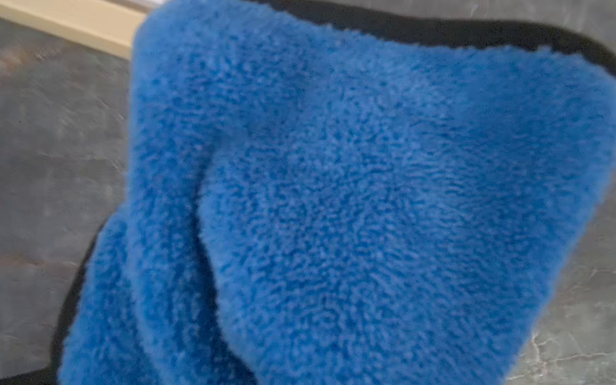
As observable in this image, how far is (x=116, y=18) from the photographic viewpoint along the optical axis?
0.200 metres

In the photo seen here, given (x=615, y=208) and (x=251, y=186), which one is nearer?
(x=251, y=186)

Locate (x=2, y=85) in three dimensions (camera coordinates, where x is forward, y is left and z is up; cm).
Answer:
(22.0, 16.3, 5.2)

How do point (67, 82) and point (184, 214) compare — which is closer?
point (184, 214)

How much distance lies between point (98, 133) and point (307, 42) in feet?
0.557

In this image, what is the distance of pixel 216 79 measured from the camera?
80mm

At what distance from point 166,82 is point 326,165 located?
0.037 m

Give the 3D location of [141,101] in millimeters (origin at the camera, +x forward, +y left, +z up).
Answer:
(80, 34, 17)

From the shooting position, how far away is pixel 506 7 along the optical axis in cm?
20.7

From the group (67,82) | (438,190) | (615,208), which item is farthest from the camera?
(67,82)

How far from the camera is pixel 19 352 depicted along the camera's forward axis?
0.651 feet

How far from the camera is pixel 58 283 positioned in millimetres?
202

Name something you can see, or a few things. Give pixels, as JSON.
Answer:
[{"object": "blue cloth", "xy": [339, 242]}]

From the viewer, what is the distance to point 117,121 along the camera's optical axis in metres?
0.213

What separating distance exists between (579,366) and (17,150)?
0.326 metres

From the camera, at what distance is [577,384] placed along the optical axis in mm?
175

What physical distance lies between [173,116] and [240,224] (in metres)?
0.026

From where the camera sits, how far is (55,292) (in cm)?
20.2
